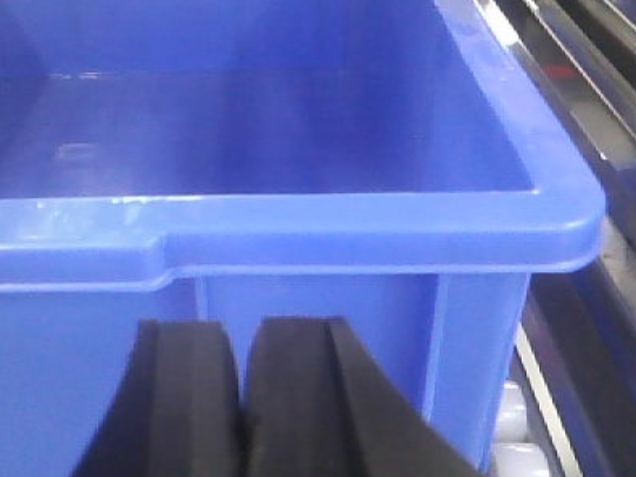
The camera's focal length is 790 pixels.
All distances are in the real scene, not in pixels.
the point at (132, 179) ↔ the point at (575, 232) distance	0.364 m
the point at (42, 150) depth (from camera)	0.546 m
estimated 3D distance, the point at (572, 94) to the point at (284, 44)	0.230 m
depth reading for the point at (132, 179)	0.518 m
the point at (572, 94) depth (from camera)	0.639 m
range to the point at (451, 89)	0.307 m
